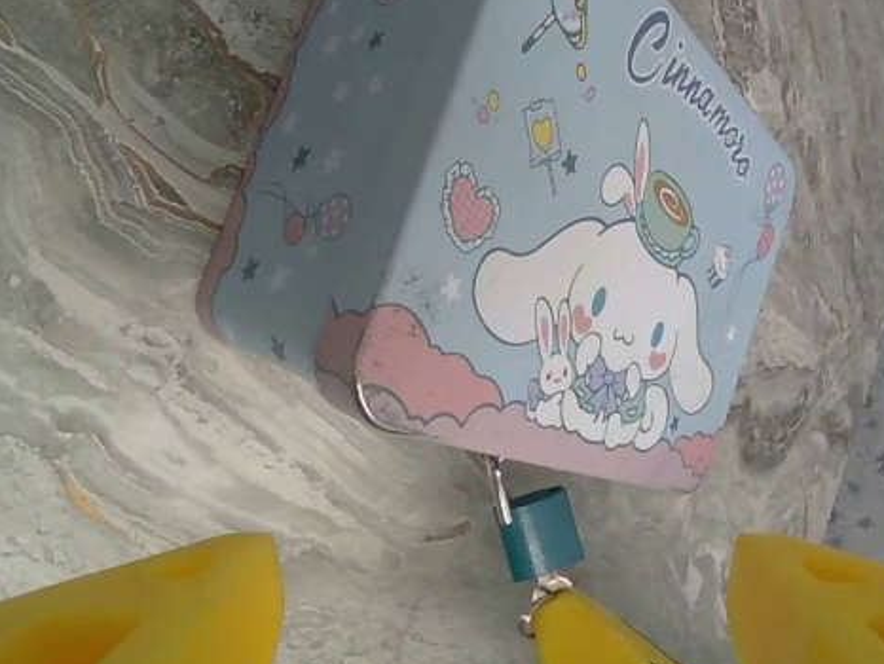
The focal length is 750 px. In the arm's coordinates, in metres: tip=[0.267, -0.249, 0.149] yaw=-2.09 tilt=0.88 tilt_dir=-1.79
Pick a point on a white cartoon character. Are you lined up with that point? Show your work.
White cartoon character: pixel (545, 393)
Spot straight below the gripper: (88, 362)
Offset right in the image ~ 0.081 m
Offset up in the image ~ -0.011 m
Image right, in the arm's axes = (cos(yaw), sin(yaw)) = (cos(-2.09), sin(-2.09)) = (-0.496, -0.868)
Image up, in the arm's axes = (-sin(yaw), cos(yaw)) = (0.868, -0.496)
Move = offset right * image right + offset up * image up = 0.081 * (-0.496, -0.868) + (-0.011) * (0.868, -0.496) = (-0.050, -0.065) m
Goal = tip + move = (0.267, -0.249) + (-0.050, -0.065) = (0.217, -0.314) m
Distance to move = sqrt((-0.050)**2 + (-0.065)**2) = 0.082 m
Lined up (within 0.02 m)? 0.082 >= 0.02, so no
